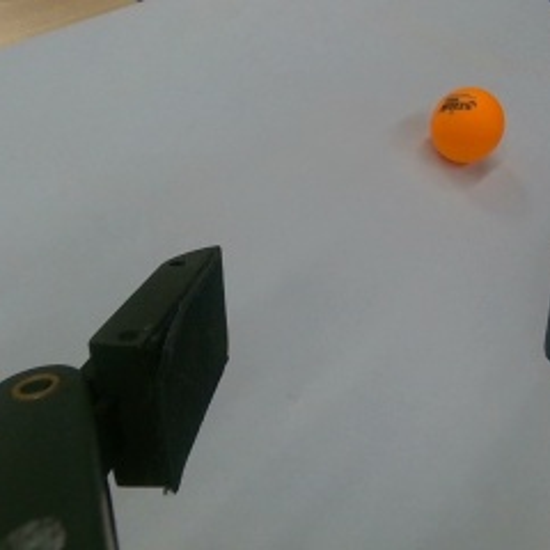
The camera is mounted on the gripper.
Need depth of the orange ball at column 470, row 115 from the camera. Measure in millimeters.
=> Estimated at 258 millimeters.
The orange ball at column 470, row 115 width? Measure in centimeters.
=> Maybe 3.7 centimeters.
